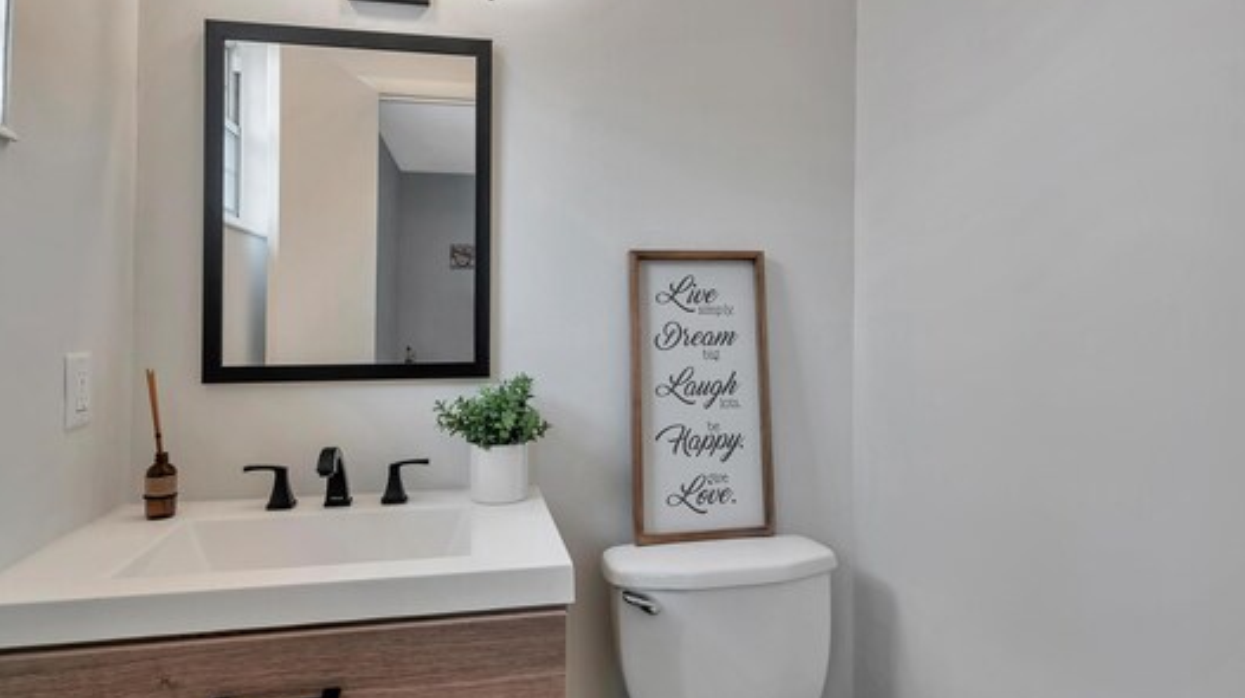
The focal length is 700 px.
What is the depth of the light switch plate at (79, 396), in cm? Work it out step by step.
Edges: (77, 352), (77, 428)
True size ~ 12.9 cm
Size in pixels = 428 - 352 = 76 px
Depth = focal length * true size / size in pixels = 700 * 12.9 / 76 = 118.8 cm
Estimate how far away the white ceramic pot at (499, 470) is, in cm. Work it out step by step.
Edges: (500, 445), (499, 504)
True size ~ 12.0 cm
Size in pixels = sqrt((500 - 499)**2 + (504 - 445)**2) = 59 px
Depth = focal length * true size / size in pixels = 700 * 12.0 / 59 = 142.4 cm
